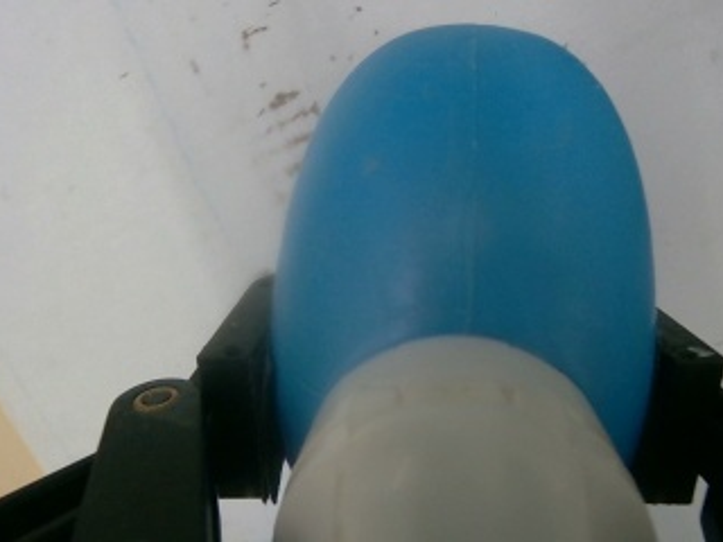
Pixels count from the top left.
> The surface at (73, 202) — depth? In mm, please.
288
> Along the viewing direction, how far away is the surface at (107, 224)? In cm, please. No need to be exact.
29
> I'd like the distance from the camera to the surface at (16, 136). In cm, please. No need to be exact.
28
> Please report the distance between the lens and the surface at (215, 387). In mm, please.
74
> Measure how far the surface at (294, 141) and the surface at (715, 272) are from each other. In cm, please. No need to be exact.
23
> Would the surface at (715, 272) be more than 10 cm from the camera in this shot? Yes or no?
yes
